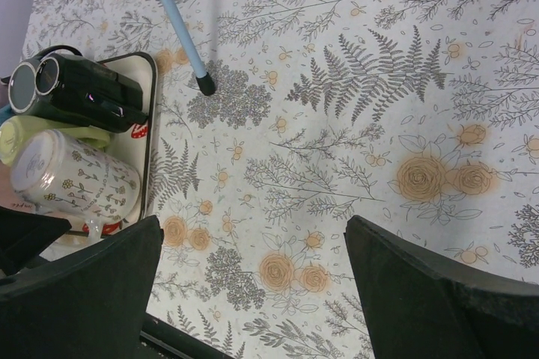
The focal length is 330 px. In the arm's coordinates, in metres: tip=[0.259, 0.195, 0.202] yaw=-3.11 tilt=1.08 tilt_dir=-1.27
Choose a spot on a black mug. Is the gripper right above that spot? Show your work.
Black mug: at (89, 96)
Spot straight below the gripper: (344, 226)
Error right in the picture ≈ -0.276 m
Error up in the picture ≈ 0.159 m
Picture right, in the arm's axes = (cos(yaw), sin(yaw)) = (cos(-3.11), sin(-3.11)) = (-1.000, -0.032)
Picture up, in the arm's axes = (-sin(yaw), cos(yaw)) = (0.032, -1.000)
Move = error right · picture right + error up · picture up = -0.276 · (-1.000, -0.032) + 0.159 · (0.032, -1.000) = (0.281, -0.150) m
New position = tip + move = (0.259, 0.195) + (0.281, -0.150) = (0.540, 0.045) m
Distance to move = √(0.281² + (-0.150)²) = 0.319 m
Lined up (within 0.02 m)? 0.319 ≥ 0.02, so no
